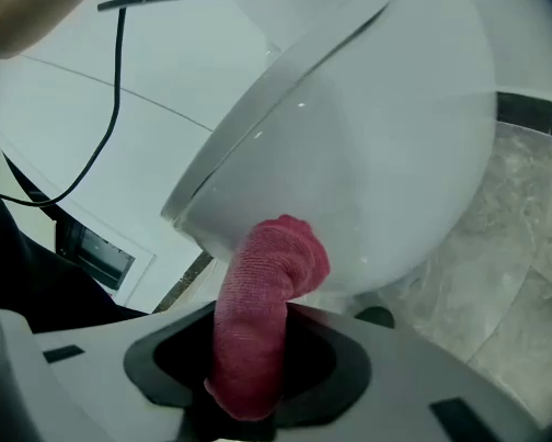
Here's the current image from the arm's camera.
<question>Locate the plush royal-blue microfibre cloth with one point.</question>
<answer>Plush royal-blue microfibre cloth not visible.</answer>
<question>Give a pixel on a pink cloth, and its distance along the optical axis in inches.</question>
<answer>263,303, 3 inches</answer>
